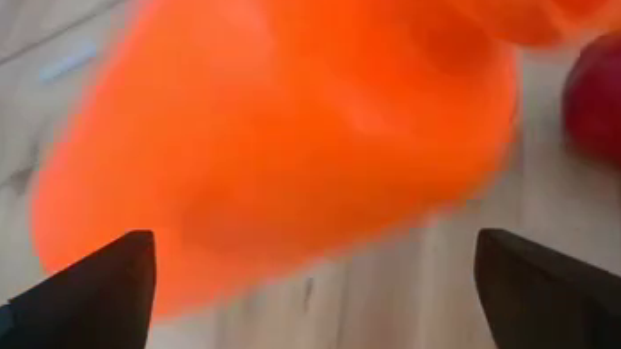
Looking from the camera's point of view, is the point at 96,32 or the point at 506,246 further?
the point at 96,32

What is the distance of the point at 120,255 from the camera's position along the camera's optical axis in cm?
9.0

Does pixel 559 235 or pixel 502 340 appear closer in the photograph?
pixel 502 340

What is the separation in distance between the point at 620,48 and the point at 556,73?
6.0 centimetres

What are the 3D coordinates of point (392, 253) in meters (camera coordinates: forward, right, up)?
(0.276, 0.038, -0.037)

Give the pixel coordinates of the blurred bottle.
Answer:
(285, 97)

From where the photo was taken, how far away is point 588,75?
10.39 inches

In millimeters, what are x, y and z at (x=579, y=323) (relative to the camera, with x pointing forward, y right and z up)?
(81, 36, -20)

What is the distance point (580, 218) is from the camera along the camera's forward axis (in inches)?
11.01

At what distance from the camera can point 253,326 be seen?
263mm

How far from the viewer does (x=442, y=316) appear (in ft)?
0.86

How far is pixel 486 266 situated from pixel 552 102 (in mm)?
229

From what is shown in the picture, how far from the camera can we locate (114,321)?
0.08m

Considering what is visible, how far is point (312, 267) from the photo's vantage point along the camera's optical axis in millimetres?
274

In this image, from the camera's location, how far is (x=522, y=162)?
0.964ft

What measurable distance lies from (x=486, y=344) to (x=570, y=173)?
96 mm

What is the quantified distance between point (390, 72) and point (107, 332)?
7.3 cm

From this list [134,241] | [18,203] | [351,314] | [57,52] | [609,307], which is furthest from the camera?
[57,52]
